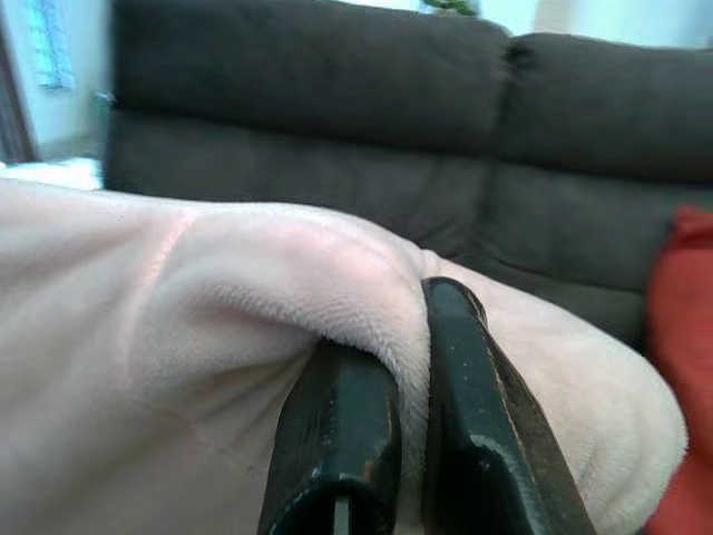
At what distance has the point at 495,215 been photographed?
799 mm

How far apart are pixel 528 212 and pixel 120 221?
77.9 centimetres

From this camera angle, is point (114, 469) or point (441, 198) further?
point (441, 198)

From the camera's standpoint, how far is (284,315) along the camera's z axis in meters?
0.066

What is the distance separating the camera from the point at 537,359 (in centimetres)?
9.3

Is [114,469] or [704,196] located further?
[704,196]

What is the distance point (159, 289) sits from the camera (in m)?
0.080

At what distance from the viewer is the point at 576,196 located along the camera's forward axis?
2.582 feet

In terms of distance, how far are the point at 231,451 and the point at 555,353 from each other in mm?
70

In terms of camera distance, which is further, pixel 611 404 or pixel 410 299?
pixel 611 404

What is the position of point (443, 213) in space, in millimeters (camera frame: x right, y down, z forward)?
(156, -78, 793)

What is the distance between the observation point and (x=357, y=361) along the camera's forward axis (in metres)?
0.062

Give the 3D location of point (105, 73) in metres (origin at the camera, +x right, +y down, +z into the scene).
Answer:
(-0.435, -0.320, 0.779)

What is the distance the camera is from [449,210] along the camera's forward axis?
794 mm

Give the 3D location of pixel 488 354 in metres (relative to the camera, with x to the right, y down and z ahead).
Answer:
(0.019, 0.014, 0.065)

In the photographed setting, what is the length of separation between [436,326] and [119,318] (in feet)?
0.194

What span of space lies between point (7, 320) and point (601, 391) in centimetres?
12.4

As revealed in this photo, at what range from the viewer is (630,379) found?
9.9cm

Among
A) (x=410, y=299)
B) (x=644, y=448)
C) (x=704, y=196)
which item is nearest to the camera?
(x=410, y=299)

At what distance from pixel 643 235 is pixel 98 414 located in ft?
2.913

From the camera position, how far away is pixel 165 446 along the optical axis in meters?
0.083

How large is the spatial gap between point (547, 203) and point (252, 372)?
80.4 cm

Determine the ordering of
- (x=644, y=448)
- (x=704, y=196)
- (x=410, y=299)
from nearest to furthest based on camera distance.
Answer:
(x=410, y=299)
(x=644, y=448)
(x=704, y=196)
